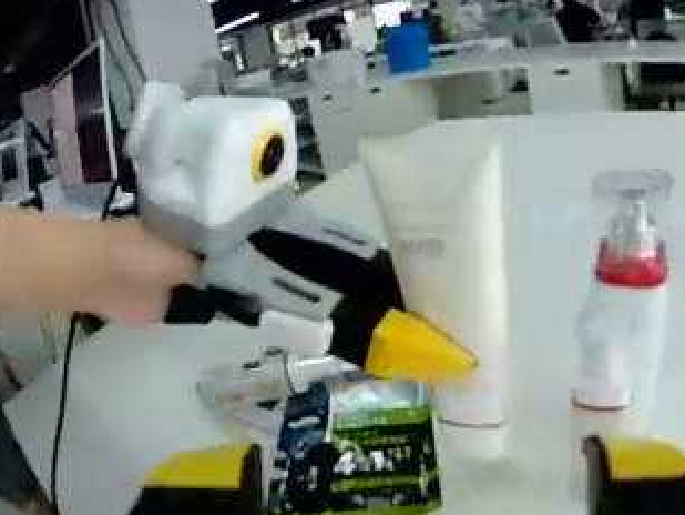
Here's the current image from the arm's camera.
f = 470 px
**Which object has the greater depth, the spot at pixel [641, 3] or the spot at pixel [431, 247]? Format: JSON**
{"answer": "spot at pixel [641, 3]"}

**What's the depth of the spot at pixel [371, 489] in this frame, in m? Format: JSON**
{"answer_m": 0.263}

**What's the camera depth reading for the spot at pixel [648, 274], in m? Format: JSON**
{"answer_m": 0.179}

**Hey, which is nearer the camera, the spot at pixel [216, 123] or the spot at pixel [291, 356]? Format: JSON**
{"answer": "spot at pixel [216, 123]"}

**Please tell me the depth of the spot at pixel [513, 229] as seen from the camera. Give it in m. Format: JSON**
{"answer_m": 0.525}

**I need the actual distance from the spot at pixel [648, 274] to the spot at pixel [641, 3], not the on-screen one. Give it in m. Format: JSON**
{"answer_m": 4.011}

